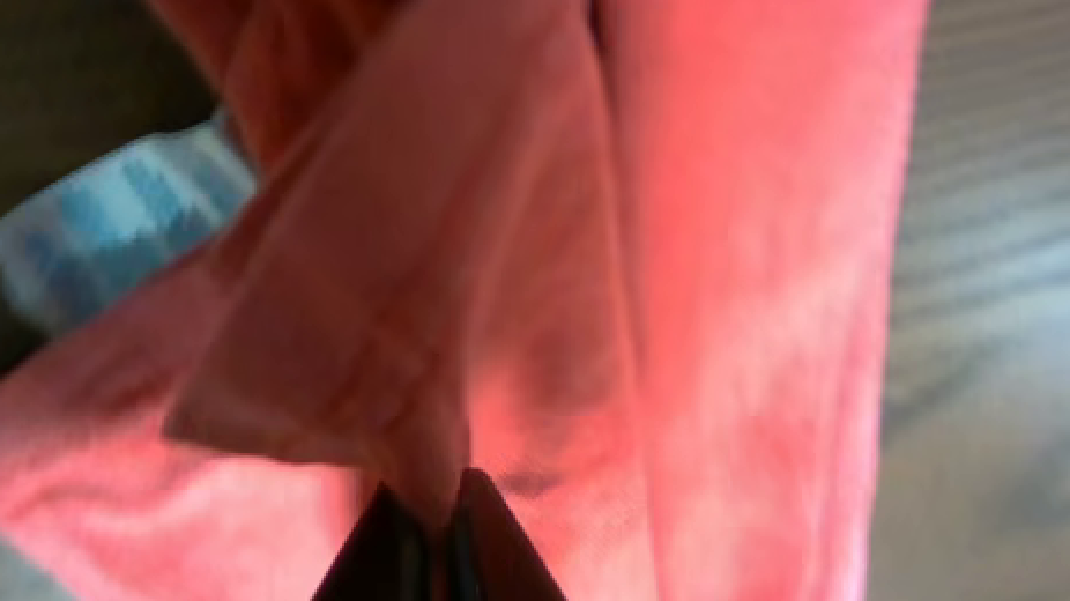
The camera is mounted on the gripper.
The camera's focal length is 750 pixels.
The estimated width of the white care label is 0.016m.
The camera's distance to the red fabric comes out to 0.095m.
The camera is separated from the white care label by 0.096m.
